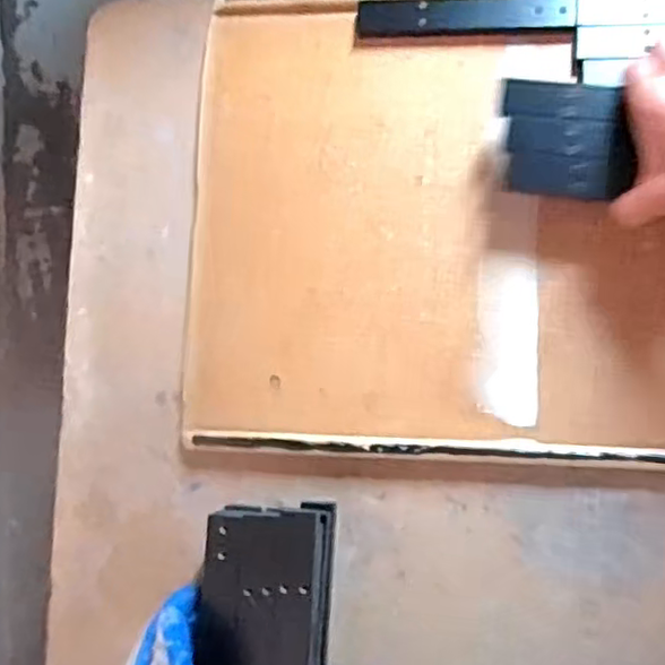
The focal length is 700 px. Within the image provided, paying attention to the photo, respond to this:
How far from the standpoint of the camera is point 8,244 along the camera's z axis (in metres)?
1.712

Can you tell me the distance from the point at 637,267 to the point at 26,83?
158.3 cm

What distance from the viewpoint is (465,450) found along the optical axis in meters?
0.565

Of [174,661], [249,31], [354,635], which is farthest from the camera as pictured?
[249,31]

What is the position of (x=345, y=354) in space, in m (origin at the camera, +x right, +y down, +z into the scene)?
(0.015, 0.018, 0.606)

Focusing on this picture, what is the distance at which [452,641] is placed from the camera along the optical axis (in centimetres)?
57.3

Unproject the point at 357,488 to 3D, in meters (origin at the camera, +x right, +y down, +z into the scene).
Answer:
(0.025, 0.129, 0.588)

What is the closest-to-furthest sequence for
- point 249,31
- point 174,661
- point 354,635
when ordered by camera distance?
1. point 174,661
2. point 354,635
3. point 249,31

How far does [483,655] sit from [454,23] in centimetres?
53.9

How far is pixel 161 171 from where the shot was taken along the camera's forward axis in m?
0.685

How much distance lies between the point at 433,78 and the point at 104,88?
31.3 centimetres

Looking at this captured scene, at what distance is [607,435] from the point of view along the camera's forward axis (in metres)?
0.545

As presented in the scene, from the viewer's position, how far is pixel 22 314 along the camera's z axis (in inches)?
66.81

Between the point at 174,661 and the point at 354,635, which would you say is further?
the point at 354,635

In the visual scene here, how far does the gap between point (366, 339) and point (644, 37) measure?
0.344 m

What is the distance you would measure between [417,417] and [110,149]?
0.385m

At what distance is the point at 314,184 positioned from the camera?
2.062ft

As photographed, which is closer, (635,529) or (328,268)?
(635,529)

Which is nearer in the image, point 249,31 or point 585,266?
point 585,266

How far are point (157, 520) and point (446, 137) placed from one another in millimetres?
420

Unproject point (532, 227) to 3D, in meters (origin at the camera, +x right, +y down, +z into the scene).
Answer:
(0.170, -0.089, 0.574)

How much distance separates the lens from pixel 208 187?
654mm

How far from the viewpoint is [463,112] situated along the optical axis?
1.962 feet
